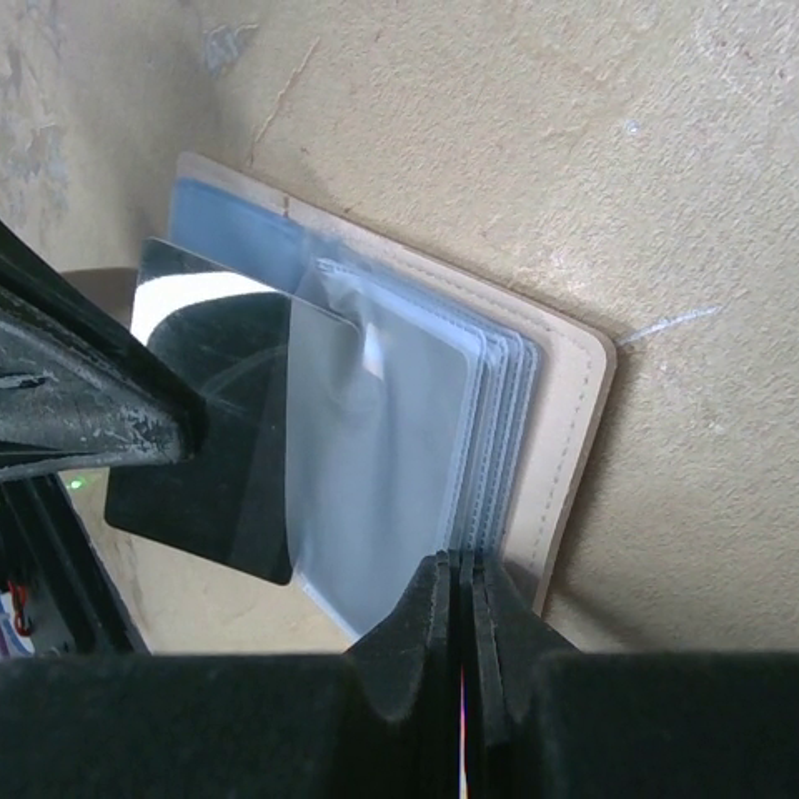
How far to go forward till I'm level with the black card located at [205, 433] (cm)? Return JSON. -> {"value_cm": 4.8}
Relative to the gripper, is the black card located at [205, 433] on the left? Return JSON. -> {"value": true}
